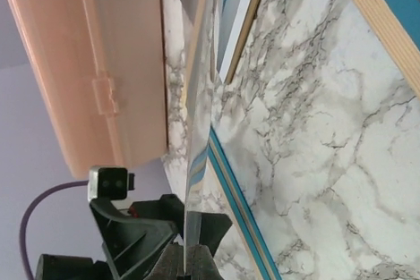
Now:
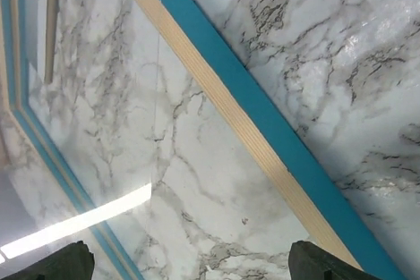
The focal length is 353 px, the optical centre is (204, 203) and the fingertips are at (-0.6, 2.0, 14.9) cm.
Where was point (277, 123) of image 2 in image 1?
out of view
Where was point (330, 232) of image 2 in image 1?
out of view
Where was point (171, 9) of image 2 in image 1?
[399, 14]
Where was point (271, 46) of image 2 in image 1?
out of view
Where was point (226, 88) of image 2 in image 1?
out of view
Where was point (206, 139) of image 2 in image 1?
[399, 151]
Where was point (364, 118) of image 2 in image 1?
out of view
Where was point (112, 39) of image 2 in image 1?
[309, 45]
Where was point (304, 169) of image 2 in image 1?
out of view
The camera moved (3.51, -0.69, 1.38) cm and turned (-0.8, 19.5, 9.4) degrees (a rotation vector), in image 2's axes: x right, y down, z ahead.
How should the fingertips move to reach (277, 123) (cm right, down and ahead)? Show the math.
Match in image 1: out of view, so can't triangulate
Depth ≈ 17.8 cm
Right of the camera = (x − centre x) × depth ÷ focal length = (277 − 204) × 17.8 ÷ 353 = 3.7 cm
Down from the camera = (y − centre y) × depth ÷ focal length = (123 − 203) × 17.8 ÷ 353 = -4.0 cm
From the fingertips = (right, down, depth) − fingertips = (3.7, -4.0, 17.8) − (-0.6, 2.0, 14.9) = (4.3, -6.0, 2.9) cm
Between the fingers? no
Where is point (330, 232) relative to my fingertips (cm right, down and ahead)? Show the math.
Match in image 1: out of view, so can't triangulate
Depth ≈ 16.7 cm
Right of the camera = (x − centre x) × depth ÷ focal length = (330 − 204) × 16.7 ÷ 353 = 6.0 cm
Down from the camera = (y − centre y) × depth ÷ focal length = (232 − 203) × 16.7 ÷ 353 = 1.4 cm
From the fingertips = (right, down, depth) − fingertips = (6.0, 1.4, 16.7) − (-0.6, 2.0, 14.9) = (6.6, -0.6, 1.8) cm
Between the fingers? no
